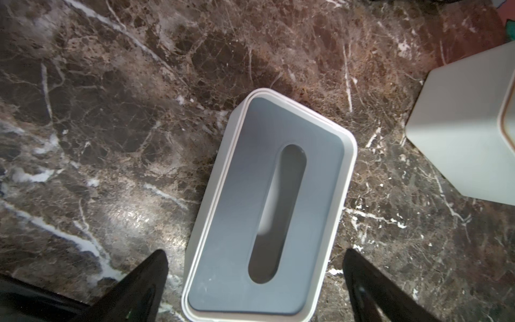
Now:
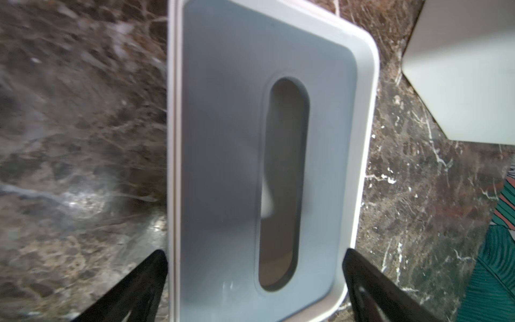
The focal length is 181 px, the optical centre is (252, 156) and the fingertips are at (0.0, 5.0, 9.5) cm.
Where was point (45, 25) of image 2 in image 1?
[190, 113]
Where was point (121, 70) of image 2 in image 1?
[218, 134]
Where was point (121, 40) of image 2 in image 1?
[221, 119]
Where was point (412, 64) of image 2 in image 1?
[414, 132]
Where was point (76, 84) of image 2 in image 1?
[197, 141]
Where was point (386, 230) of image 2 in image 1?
[398, 272]
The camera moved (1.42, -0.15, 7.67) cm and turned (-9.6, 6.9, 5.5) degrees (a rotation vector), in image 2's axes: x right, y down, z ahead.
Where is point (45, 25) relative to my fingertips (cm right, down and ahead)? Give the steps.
In image 1: (190, 113)
Lens distortion: small
Without the rotation = (190, 113) rotated by (9.6, -6.9, -5.5) degrees = (154, 84)
Disparity in x = 154 - 45 = 109 px
Pixels from centre = 154 - 252 = -98 px
Depth = (focal length * move right - pixels from centre * move ahead) / disparity = (181 * 1.42 - (-98) * 7.67) / 109 = (257.02 - (-751.66)) / 109 = 1008.68 / 109 = 9.3 cm
Right of the camera ~ -10.7 cm
Down from the camera ~ -6.3 cm
Offset = (right, down, depth) - fingertips = (-10.7, -6.3, 9.3) - (0.0, 5.0, 9.5) = (-10.7, -11.3, -0.2) cm
Would closing now pinch that exact spot? no
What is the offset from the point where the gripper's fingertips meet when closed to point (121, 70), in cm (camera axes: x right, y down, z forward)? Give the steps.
In image 1: (218, 134)
Lens distortion: small
Without the rotation = (218, 134) rotated by (9.6, -6.9, -5.5) degrees = (190, 106)
Disparity in x = 190 - 121 = 69 px
Pixels from centre = 190 - 252 = -62 px
Depth = (focal length * move right - pixels from centre * move ahead) / disparity = (181 * 1.42 - (-62) * 7.67) / 69 = (257.02 - (-475.54)) / 69 = 732.56 / 69 = 10.6 cm
Right of the camera ~ -7.7 cm
Down from the camera ~ -4.7 cm
Offset = (right, down, depth) - fingertips = (-7.7, -4.7, 10.6) - (0.0, 5.0, 9.5) = (-7.7, -9.7, 1.1) cm
Would closing now pinch that exact spot? no
